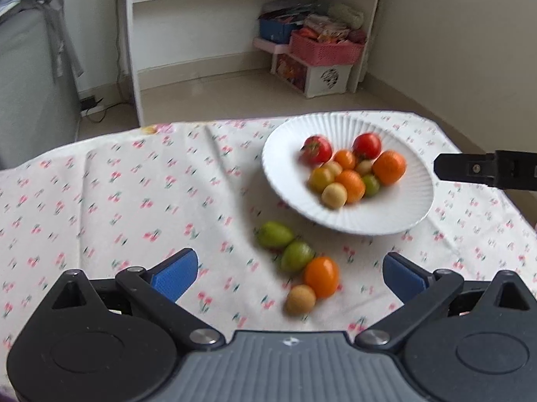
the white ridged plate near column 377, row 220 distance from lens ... 30cm
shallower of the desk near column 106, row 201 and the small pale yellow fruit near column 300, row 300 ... the small pale yellow fruit
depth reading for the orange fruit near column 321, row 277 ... 24cm
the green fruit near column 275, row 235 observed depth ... 27cm
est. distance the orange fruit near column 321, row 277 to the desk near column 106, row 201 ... 25cm
